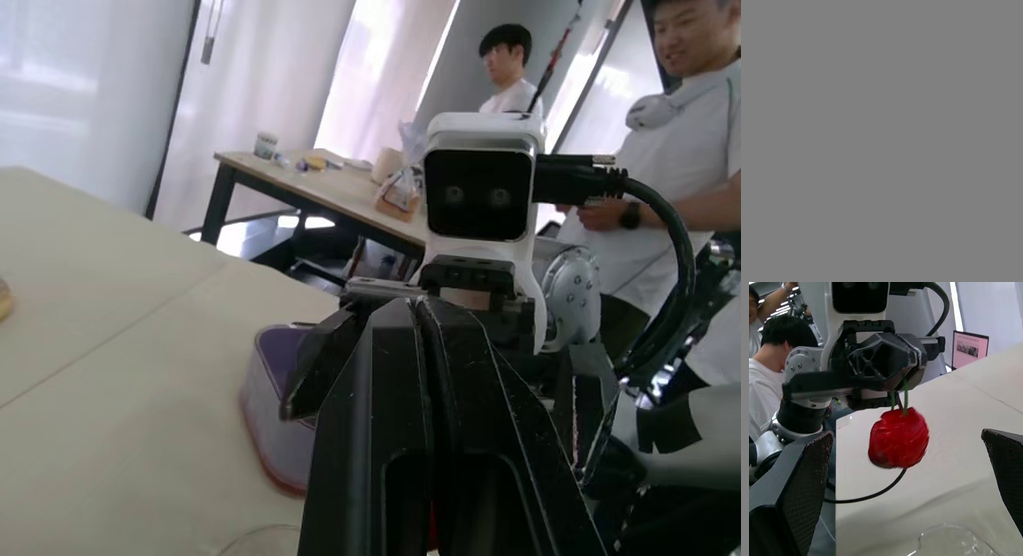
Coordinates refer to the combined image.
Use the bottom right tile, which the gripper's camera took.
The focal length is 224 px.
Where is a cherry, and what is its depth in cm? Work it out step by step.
Location: (899, 438)
Opposite edges: (868, 452), (924, 418)
Size in the image = √((924 - 868)² + (452 - 418)²) = 66 px
Actual size ≈ 3.7 cm
Distance = focal length × actual size / size in the image = 224 × 3.7 / 66 = 12.6 cm
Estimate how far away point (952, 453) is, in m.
0.40
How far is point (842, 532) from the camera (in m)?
0.34
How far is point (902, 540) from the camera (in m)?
0.29
